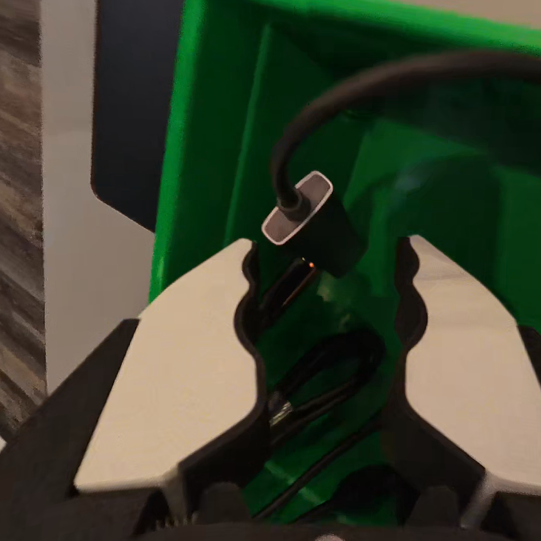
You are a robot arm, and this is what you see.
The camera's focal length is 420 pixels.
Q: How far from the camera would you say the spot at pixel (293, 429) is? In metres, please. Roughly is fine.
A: 0.19 metres
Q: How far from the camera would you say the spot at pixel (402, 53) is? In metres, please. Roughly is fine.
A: 0.10 metres
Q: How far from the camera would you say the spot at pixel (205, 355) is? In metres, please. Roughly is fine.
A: 0.09 metres
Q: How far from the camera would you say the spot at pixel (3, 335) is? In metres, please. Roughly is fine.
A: 2.56 metres
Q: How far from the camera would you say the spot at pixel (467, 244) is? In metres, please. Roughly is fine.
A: 0.17 metres
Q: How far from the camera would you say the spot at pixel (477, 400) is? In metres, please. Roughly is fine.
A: 0.07 metres
